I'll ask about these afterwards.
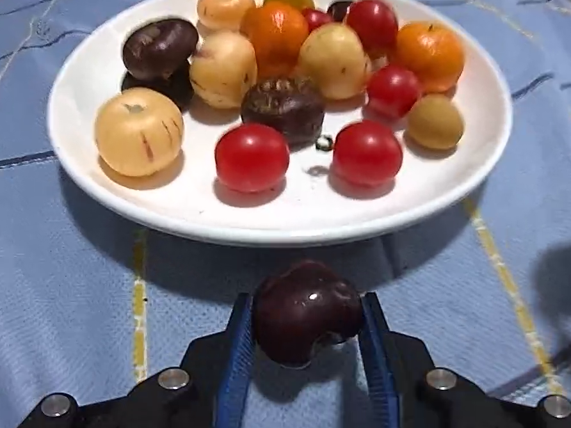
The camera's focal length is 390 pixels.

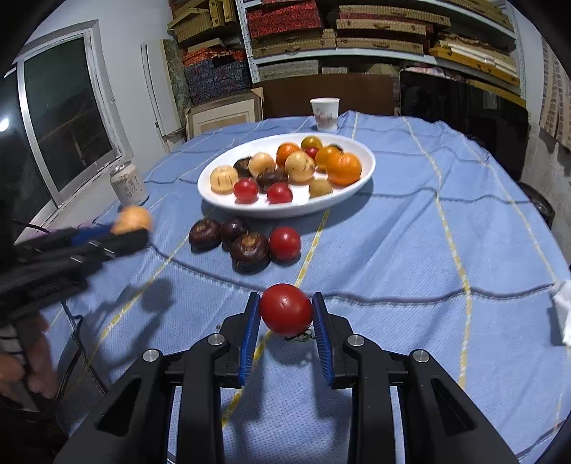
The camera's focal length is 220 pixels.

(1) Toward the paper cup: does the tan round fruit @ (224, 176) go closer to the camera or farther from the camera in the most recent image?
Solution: Farther.
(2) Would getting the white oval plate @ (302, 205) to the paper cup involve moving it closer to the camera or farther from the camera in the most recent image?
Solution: Farther.
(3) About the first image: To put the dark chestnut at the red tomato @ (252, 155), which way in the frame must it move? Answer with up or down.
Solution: Up.
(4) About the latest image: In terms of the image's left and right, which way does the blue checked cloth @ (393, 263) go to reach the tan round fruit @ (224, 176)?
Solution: Left.
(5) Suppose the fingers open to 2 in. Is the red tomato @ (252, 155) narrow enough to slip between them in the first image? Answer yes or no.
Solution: Yes.
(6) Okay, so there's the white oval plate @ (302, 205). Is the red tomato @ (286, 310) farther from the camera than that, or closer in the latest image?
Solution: Closer.
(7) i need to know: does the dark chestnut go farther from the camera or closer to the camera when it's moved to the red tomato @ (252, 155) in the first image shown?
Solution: Farther.
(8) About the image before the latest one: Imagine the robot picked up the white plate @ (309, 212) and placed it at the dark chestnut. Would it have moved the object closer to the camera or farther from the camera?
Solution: Closer.
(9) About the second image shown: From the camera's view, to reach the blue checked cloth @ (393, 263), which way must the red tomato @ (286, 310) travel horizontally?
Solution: Right.
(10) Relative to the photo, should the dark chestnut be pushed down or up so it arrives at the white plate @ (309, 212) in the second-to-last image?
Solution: Up.
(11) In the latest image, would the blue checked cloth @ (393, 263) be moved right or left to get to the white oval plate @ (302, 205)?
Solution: Left.
